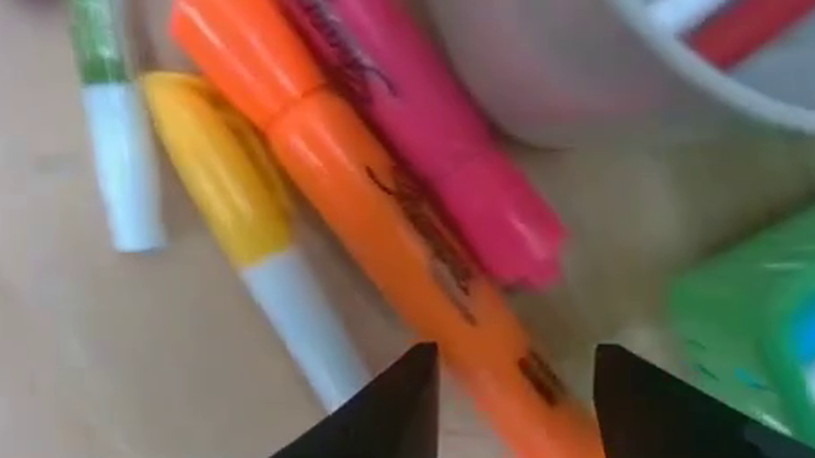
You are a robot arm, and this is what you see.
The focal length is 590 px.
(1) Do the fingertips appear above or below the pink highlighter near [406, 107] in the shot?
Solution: In the shot, the fingertips are below the pink highlighter near [406, 107].
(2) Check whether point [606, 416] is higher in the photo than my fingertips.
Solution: No.
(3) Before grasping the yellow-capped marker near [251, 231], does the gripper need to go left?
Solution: yes
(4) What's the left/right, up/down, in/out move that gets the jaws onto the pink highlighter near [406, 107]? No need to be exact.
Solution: To get to the pink highlighter near [406, 107]: 0.02 m left, 0.05 m up and 0.01 m forward.
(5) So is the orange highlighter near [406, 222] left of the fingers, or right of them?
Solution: It's left for the orange highlighter near [406, 222].
